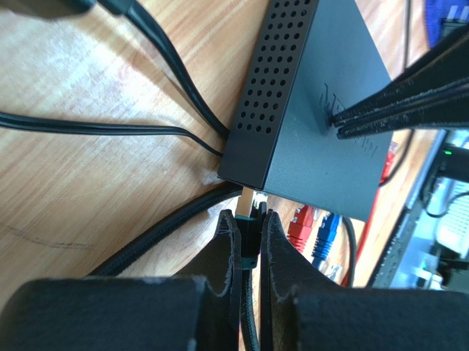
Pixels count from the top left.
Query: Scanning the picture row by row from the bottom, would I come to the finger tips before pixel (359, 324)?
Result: No.
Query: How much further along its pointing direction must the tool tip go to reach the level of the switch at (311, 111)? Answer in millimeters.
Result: 35mm.
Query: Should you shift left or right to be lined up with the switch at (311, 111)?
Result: Right.
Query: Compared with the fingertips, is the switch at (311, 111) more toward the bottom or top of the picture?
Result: Top.
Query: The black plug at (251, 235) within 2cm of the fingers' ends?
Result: No.
